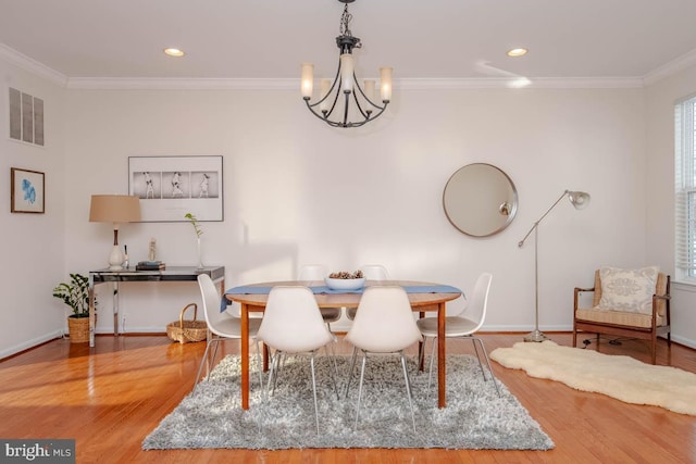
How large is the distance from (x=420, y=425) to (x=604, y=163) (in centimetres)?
374

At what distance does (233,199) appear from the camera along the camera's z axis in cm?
491

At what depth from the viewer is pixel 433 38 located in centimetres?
387

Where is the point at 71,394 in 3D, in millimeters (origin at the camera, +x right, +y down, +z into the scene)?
(-1806, 1065, 3102)

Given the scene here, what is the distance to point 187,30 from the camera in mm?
3693

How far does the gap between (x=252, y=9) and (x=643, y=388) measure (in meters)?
3.66

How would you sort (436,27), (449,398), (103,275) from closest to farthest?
(449,398), (436,27), (103,275)

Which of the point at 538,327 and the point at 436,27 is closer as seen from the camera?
the point at 436,27

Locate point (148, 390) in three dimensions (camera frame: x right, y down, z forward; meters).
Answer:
(-1.34, 1.06, 3.18)

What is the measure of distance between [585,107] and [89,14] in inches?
180

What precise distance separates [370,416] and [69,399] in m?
1.93

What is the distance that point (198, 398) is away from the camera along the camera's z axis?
116 inches

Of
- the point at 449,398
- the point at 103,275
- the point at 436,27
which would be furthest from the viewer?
the point at 103,275

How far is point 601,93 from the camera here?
4.93 m

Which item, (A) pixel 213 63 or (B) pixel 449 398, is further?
(A) pixel 213 63

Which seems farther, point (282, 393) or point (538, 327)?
point (538, 327)

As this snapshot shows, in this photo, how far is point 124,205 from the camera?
443 cm

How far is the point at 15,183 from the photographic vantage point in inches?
163

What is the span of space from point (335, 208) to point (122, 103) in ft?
8.00

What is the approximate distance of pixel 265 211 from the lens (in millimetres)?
4914

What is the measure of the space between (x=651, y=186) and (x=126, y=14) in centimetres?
501

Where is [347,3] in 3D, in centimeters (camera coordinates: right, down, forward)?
(0, -156, 324)

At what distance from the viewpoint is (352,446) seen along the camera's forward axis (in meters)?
2.32
